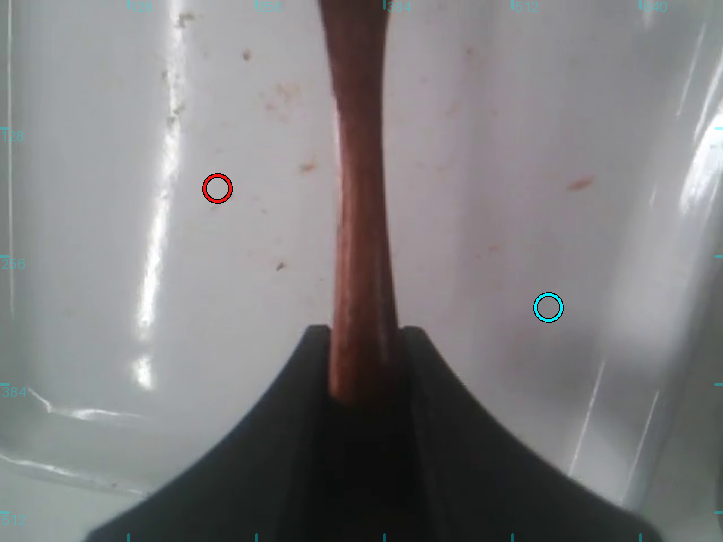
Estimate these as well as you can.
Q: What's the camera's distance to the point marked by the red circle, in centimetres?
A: 15.1
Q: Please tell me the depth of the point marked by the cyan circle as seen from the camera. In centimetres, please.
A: 14.5
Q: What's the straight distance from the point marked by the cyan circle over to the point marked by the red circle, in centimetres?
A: 9.3
